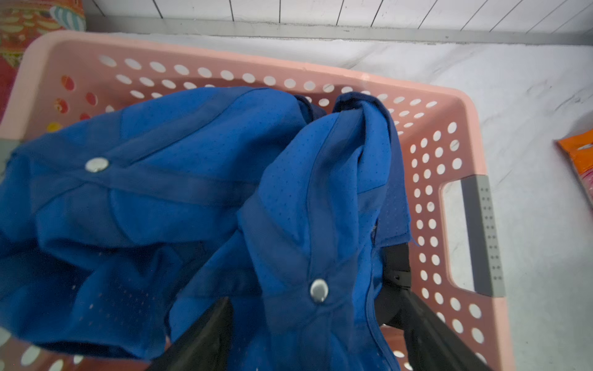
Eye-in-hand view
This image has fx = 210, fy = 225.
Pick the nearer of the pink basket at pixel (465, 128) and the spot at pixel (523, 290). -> pink basket at pixel (465, 128)
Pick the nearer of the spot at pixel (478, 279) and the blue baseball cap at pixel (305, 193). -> blue baseball cap at pixel (305, 193)
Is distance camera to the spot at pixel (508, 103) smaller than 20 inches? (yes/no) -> Yes.
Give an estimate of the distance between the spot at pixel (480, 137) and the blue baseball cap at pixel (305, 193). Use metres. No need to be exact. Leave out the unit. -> 0.15
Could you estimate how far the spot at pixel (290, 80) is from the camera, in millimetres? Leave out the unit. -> 157
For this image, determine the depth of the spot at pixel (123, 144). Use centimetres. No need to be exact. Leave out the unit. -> 11
